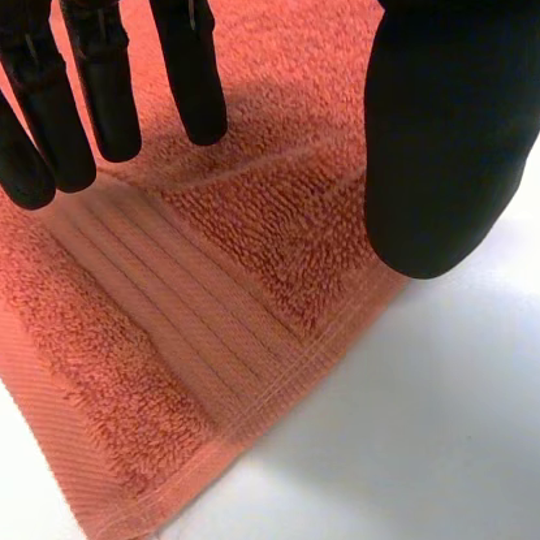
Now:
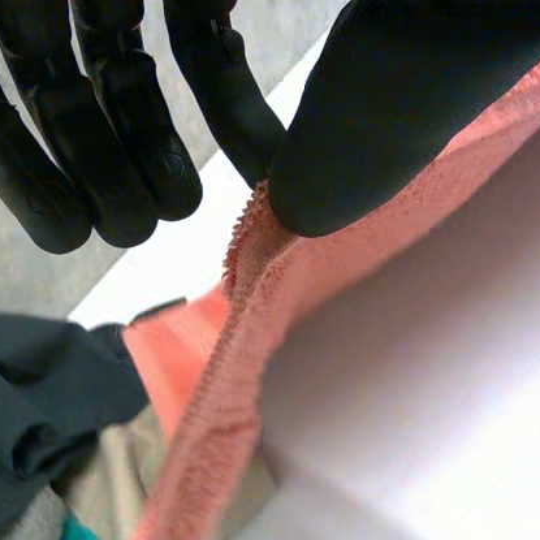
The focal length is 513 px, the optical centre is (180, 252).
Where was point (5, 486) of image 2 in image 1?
out of view
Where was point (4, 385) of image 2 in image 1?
out of view
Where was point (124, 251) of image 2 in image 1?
out of view
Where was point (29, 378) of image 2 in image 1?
out of view
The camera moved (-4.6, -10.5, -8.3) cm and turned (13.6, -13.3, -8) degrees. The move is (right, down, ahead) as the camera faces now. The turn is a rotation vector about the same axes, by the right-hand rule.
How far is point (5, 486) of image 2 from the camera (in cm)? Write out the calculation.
Same point in image 1: out of view, so can't triangulate
Depth by eye ≈ 31.3 cm
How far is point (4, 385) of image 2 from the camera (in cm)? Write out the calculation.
Same point in image 1: out of view, so can't triangulate
Depth by eye ≈ 36.4 cm
